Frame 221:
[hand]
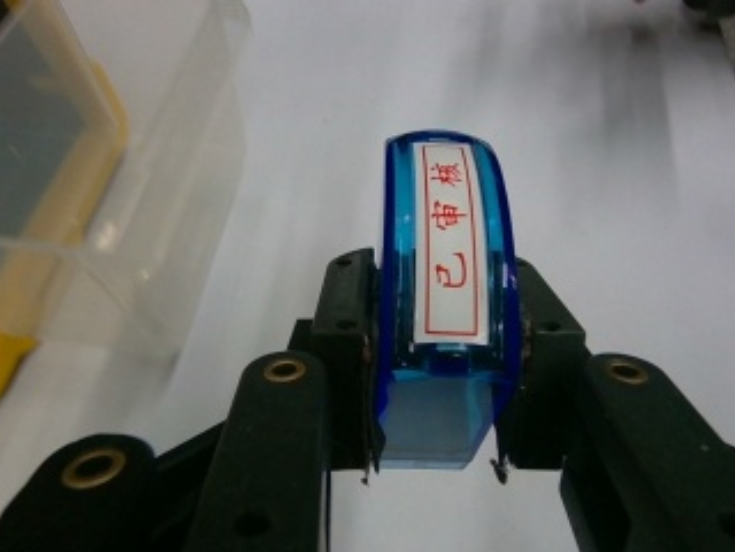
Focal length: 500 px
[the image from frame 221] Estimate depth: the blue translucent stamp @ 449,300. 71 mm.
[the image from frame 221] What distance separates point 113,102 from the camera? 244 mm.
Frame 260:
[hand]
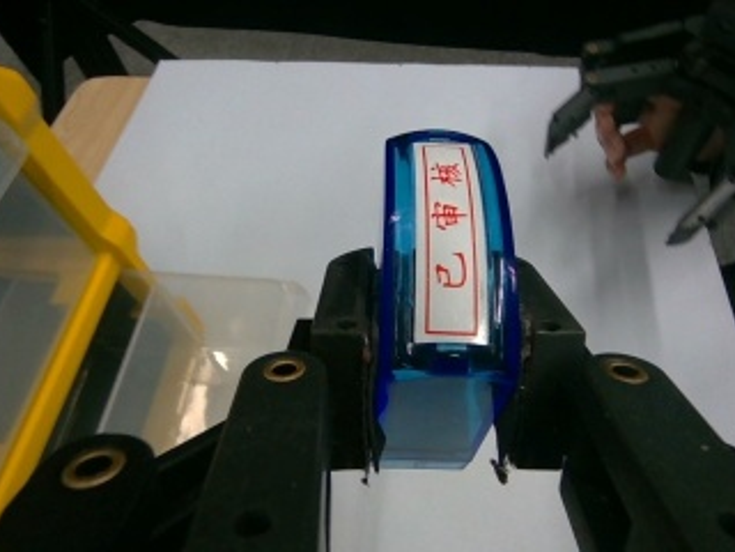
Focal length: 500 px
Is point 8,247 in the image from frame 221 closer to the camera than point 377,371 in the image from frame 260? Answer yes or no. No.
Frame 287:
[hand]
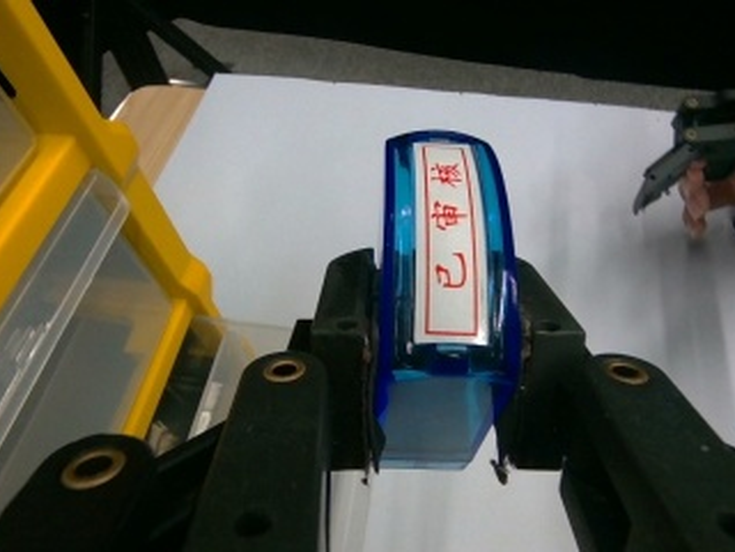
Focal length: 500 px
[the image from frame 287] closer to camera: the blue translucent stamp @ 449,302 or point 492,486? The blue translucent stamp @ 449,302.
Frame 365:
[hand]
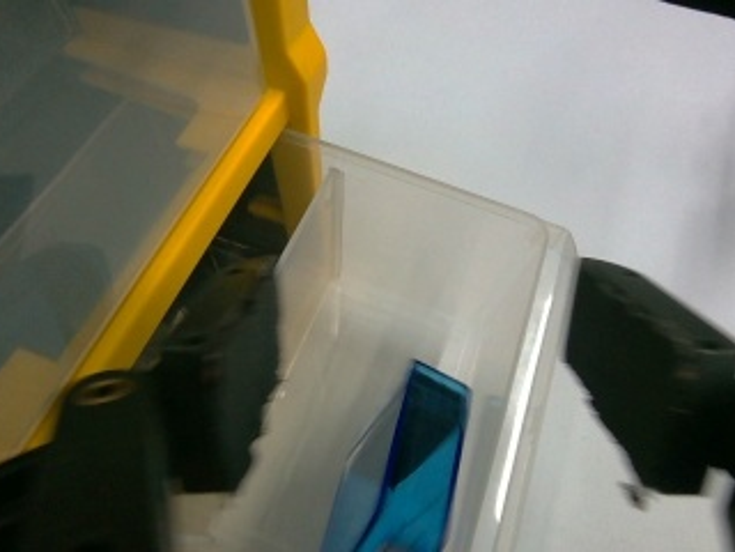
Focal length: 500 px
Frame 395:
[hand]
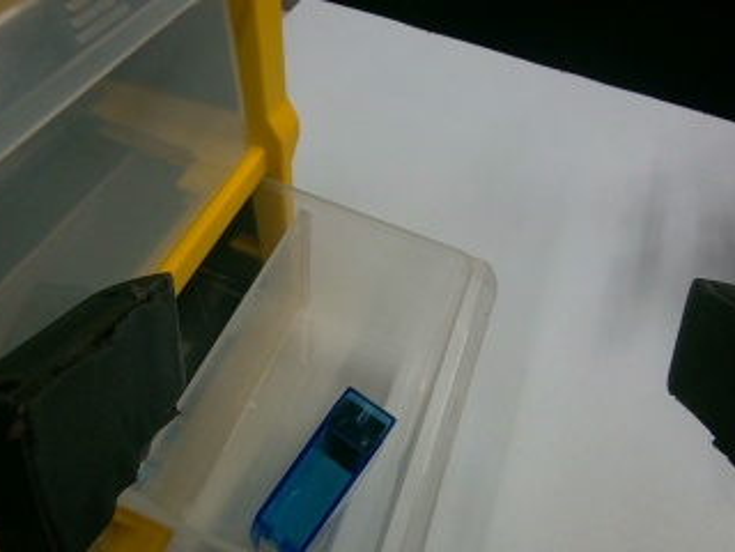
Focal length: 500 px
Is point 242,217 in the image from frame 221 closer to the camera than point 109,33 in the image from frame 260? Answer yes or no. Yes.
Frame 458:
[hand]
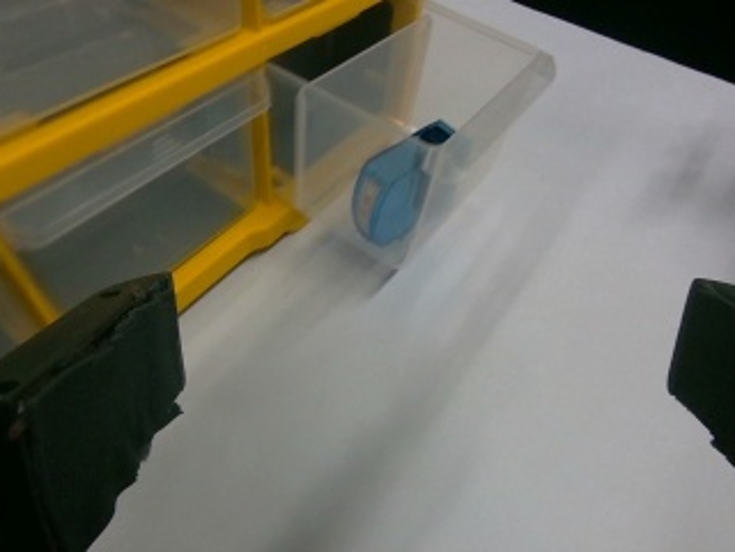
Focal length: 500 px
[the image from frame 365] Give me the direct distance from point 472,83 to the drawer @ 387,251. 187 mm.
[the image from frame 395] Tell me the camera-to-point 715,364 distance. 75 mm.
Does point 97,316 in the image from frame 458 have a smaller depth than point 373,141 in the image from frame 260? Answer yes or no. Yes.
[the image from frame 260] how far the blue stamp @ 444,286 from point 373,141 391 mm.
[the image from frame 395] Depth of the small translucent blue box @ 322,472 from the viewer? 166 mm.
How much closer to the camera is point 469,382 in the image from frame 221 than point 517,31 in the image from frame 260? 1357 mm.
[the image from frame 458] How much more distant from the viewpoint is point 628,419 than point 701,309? 167 mm.
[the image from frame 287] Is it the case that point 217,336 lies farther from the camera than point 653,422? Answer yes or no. Yes.
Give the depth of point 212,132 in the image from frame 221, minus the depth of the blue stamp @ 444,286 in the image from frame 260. 130 mm.
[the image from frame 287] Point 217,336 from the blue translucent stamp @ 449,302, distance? 196 mm.
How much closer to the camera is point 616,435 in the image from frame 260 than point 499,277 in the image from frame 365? 120 mm.
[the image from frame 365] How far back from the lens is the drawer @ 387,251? 190 mm.
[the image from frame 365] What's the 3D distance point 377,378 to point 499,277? 78 mm.
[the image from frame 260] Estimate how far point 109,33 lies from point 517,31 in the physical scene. 1138 mm.
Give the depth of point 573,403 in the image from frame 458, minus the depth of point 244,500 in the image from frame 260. 197 mm.
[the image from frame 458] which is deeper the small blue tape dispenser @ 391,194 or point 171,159 The small blue tape dispenser @ 391,194.
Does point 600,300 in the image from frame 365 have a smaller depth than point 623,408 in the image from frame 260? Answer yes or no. No.
